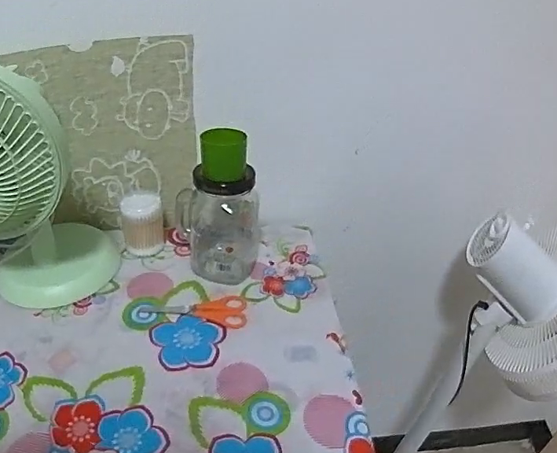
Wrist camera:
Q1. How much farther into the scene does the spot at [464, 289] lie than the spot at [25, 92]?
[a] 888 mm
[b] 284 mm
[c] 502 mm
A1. c

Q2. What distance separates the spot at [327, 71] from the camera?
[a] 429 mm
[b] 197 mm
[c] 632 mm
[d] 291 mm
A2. c

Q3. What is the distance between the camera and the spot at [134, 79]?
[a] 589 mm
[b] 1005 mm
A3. a

